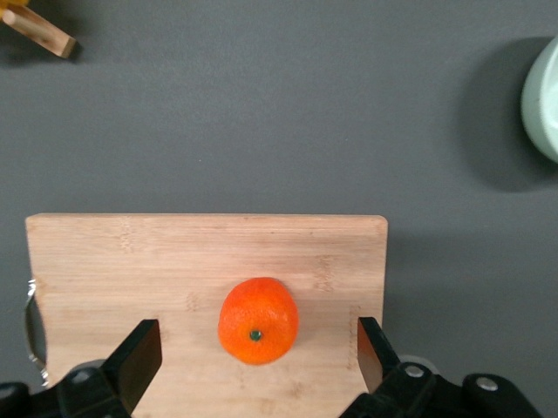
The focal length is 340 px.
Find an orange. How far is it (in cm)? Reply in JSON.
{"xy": [258, 318], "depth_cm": 26.7}
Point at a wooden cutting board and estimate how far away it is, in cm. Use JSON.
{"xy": [109, 272], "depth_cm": 31.6}
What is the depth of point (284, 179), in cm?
31.3
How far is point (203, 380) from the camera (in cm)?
33.6
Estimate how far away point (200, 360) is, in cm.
33.2
